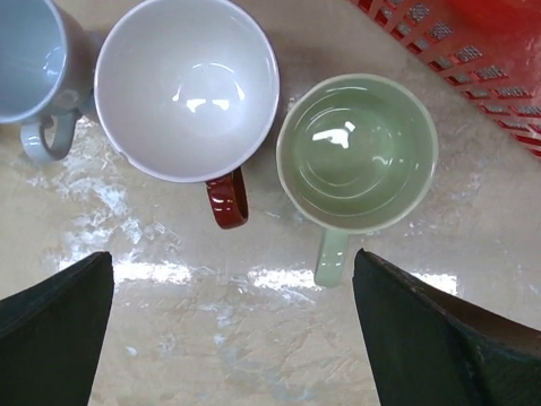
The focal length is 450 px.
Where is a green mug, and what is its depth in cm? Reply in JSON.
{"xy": [357, 139], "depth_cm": 32.2}
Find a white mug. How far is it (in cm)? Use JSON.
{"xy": [15, 57], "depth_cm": 30.8}
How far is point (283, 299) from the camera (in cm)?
35.2
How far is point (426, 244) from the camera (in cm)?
33.0
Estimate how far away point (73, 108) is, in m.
0.305
